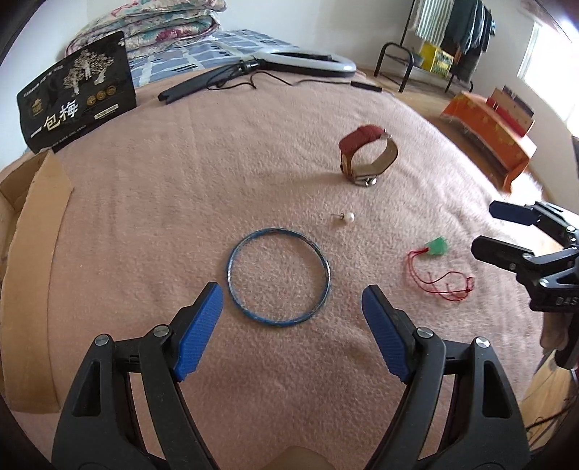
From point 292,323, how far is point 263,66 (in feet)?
1.526

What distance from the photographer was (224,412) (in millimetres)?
92

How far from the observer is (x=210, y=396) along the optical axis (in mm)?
96

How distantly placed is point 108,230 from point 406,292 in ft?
0.816

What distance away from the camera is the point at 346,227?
0.173 m

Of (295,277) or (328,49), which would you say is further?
(328,49)

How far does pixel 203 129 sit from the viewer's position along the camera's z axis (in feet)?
0.758

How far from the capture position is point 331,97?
31.6 cm

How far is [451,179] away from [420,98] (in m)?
1.741

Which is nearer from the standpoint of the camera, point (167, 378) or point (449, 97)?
point (167, 378)

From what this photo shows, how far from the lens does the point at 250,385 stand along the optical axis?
104mm

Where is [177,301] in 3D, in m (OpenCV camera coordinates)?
(-0.073, 0.048, 0.126)

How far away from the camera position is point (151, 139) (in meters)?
0.217

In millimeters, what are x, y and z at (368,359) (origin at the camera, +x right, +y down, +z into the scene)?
(50, 85, 119)

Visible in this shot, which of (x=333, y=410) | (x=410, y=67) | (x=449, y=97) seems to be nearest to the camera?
(x=333, y=410)

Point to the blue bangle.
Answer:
[279,276]

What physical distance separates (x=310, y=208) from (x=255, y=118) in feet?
0.499

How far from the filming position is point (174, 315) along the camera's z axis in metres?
0.120
